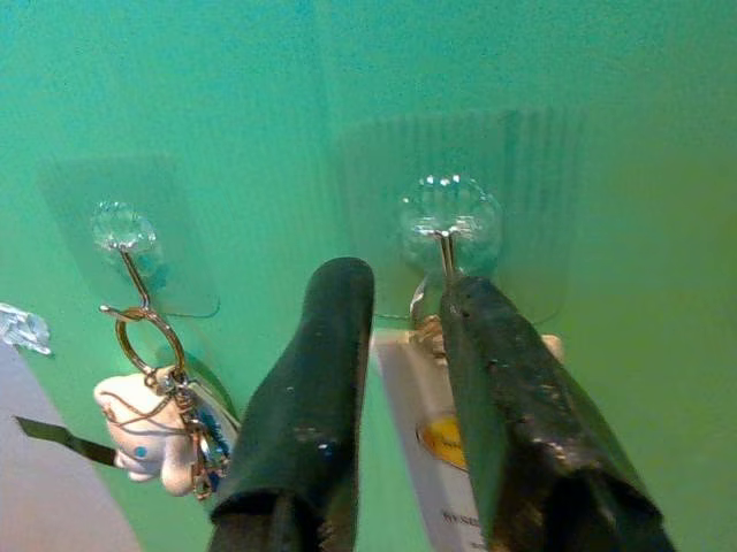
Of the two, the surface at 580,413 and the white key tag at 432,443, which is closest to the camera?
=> It's the surface at 580,413.
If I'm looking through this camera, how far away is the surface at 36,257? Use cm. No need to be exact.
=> I'd say 17 cm.
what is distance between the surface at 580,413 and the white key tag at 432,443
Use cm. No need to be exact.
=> Close to 8 cm.
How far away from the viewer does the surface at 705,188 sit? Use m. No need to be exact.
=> About 0.09 m.
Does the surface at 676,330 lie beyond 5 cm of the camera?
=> Yes.
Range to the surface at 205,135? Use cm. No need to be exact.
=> The camera is 12 cm from the surface at 205,135.
